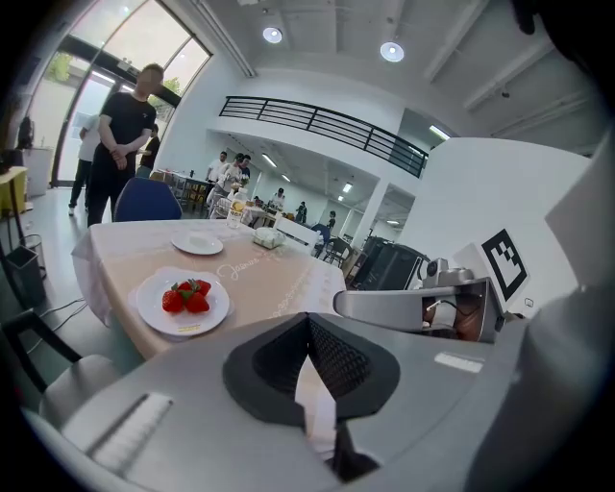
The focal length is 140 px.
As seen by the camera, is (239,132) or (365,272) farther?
(239,132)

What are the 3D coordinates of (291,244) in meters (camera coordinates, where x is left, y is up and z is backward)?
(0.118, -0.015, -1.047)

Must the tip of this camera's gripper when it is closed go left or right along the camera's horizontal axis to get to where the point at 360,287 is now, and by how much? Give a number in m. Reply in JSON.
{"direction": "right", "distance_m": 0.855}

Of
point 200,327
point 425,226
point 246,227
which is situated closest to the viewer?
point 200,327

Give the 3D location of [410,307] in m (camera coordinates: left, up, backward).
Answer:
(-0.084, -0.054, -0.098)

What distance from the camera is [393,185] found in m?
2.914

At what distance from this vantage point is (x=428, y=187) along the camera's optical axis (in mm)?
2404

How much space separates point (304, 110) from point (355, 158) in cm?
184.9

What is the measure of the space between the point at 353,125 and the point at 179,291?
13.560 feet

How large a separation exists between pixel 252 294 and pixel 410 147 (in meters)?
4.369

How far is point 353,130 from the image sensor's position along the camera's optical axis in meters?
2.878

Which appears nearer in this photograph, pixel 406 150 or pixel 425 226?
pixel 425 226

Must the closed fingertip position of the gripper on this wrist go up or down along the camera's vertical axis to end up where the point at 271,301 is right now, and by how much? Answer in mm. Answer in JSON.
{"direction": "down", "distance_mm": 72}

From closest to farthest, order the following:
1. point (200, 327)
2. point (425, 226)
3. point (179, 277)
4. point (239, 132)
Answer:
point (200, 327) < point (179, 277) < point (425, 226) < point (239, 132)

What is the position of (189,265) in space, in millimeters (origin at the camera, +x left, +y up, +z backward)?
(261, -52, -269)

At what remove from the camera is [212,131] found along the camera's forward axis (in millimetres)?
3240

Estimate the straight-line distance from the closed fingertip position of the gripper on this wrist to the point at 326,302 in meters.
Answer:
0.291

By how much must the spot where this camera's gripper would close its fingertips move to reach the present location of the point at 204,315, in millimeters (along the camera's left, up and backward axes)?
(160, -55, -64)

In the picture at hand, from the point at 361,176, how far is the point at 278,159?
290.5cm

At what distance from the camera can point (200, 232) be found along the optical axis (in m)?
0.447

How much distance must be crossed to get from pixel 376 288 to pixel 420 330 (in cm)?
189.7

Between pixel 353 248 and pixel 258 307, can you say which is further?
pixel 353 248

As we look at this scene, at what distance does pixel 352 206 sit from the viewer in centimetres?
491.5

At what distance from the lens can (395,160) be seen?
2876 millimetres

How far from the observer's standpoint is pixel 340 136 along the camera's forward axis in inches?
115.74

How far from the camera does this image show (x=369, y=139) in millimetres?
2861

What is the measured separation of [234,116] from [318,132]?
2.493 m
